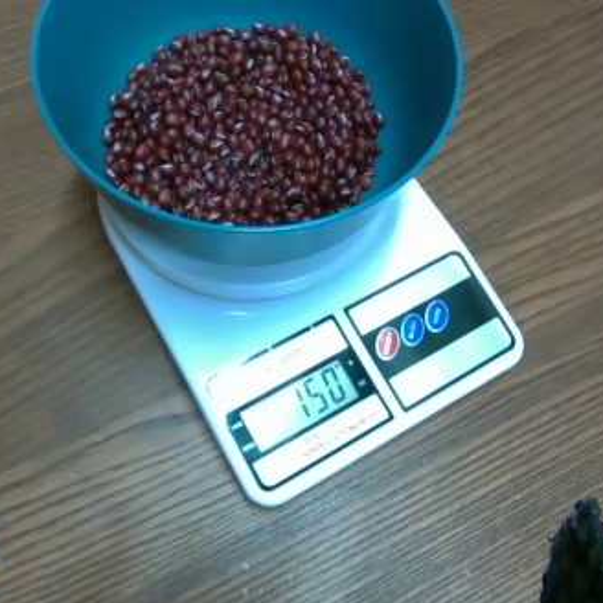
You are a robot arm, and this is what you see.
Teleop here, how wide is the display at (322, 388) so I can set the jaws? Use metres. The breadth of the display at (322, 388) is about 0.021 metres.
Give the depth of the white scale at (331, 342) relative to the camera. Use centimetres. Along the camera's viewing axis, the white scale at (331, 342) is 27.5 centimetres out.
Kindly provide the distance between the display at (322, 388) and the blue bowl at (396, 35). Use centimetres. A string stretched from the display at (322, 388) to the blue bowl at (396, 35) would measure 16.2 centimetres.
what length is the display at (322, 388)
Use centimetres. The length of the display at (322, 388) is about 5.0 centimetres.
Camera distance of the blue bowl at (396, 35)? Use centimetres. The blue bowl at (396, 35) has a depth from the camera of 26.6 centimetres.
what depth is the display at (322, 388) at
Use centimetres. The display at (322, 388) has a depth from the camera of 26.9 centimetres.
